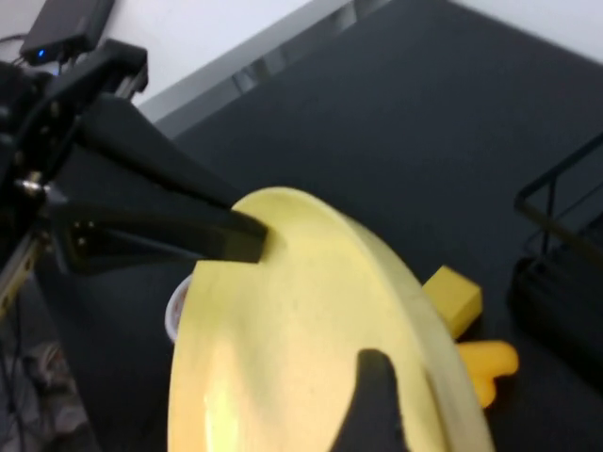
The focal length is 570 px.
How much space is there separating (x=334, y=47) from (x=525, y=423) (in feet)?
1.516

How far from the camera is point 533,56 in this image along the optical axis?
56.9 centimetres

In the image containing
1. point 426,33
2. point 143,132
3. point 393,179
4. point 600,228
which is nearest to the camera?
point 143,132

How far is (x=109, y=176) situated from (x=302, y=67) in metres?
0.510

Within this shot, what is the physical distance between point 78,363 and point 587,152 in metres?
0.447

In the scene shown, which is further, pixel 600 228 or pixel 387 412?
pixel 600 228

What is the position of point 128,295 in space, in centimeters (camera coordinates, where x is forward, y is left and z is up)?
(55.2, 16.5, -5.5)

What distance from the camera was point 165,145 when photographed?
20.2 centimetres

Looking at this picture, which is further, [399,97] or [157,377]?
[399,97]

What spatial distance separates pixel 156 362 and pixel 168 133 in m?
0.303

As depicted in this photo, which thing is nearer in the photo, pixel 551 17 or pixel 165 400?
pixel 165 400

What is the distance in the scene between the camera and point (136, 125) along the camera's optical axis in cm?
20.0

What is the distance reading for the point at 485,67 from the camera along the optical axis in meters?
0.579

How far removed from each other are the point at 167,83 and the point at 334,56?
0.210m

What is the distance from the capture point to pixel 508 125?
528 millimetres

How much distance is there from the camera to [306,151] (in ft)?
1.917

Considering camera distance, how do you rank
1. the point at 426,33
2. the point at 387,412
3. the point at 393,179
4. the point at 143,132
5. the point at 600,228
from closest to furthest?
the point at 387,412 < the point at 143,132 < the point at 600,228 < the point at 393,179 < the point at 426,33

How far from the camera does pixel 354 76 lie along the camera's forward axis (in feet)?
2.065

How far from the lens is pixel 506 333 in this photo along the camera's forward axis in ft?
1.386

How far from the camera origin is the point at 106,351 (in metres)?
0.521

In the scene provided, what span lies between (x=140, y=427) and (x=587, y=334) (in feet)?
1.134

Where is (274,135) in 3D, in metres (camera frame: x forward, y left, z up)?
(0.612, 0.027, 0.111)

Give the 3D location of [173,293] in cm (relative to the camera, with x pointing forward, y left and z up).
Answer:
(53.2, 11.7, -5.1)
